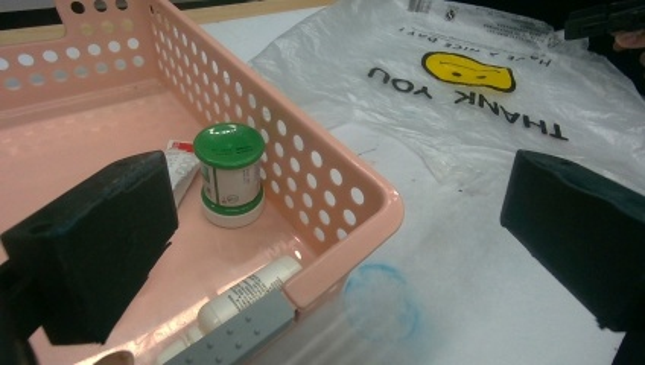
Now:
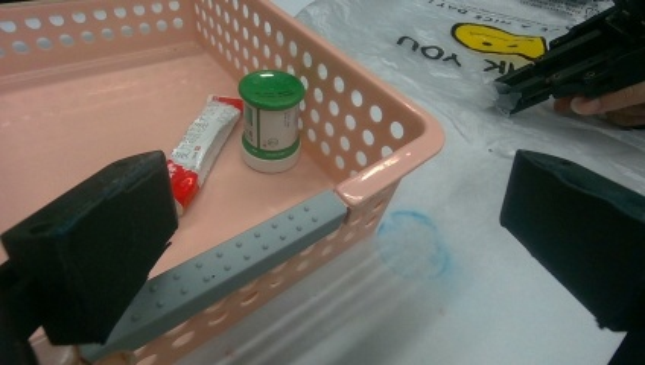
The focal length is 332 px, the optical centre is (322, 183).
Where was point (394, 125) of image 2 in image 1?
[355, 191]
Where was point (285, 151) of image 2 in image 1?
[247, 205]
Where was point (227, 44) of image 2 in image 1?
[189, 87]
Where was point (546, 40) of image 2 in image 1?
[513, 71]
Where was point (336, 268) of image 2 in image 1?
[301, 335]
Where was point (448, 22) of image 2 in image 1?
[418, 51]
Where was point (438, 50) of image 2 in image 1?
[409, 84]
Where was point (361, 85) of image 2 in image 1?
[319, 147]
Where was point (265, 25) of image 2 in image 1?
[224, 74]
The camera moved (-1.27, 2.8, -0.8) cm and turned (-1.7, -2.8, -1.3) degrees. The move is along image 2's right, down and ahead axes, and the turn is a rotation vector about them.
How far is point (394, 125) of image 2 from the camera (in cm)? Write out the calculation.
In image 1: (355, 191)
Lens distortion: small
With the camera's turn undone = (355, 191) rotated by (1.7, 2.8, 1.3) degrees = (371, 182)
Disparity in y = 182 - 125 = 57 px
Pixels from centre = 182 - 183 = -1 px
Depth = (focal length · move down - pixels from centre · move ahead) / disparity = (332 · 2.8 - (-1) · (-0.8)) / 57 = (929.6 - 0.8) / 57 = 928.8 / 57 = 16.3 cm
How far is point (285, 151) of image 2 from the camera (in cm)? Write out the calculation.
In image 1: (247, 205)
Lens distortion: small
With the camera's turn undone = (247, 205) rotated by (1.7, 2.8, 1.3) degrees = (264, 193)
Disparity in y = 193 - 151 = 42 px
Pixels from centre = 193 - 183 = 10 px
Depth = (focal length · move down - pixels from centre · move ahead) / disparity = (332 · 2.8 - 10 · (-0.8)) / 42 = (929.6 - (-8)) / 42 = 937.6 / 42 = 22.3 cm
